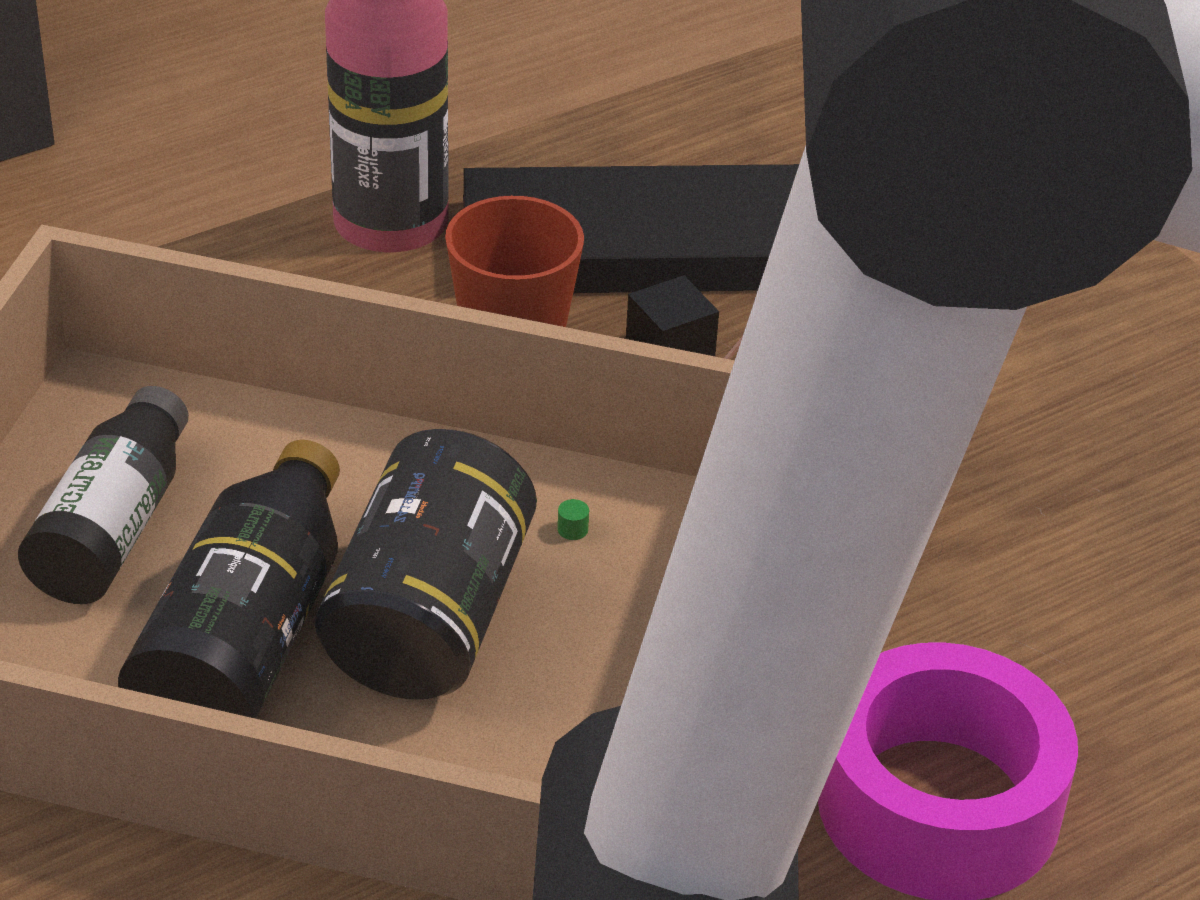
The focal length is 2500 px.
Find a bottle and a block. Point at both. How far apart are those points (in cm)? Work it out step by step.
Bottle: at (105, 499), depth ≈ 118.3 cm
Block: at (673, 317), depth ≈ 131.9 cm
Gap in the image plane ≈ 28.9 cm
Depth gap = 131.9 - 118.3 = 13.6 cm
Straight-line distance = √(gap in the image plane² + depth gap²) = √(28.9² + 13.6²) = 31.9 cm
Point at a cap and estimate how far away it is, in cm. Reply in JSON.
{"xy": [573, 519], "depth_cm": 122.8}
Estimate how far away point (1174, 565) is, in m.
1.24
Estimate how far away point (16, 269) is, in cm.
126.5
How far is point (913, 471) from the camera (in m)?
0.70
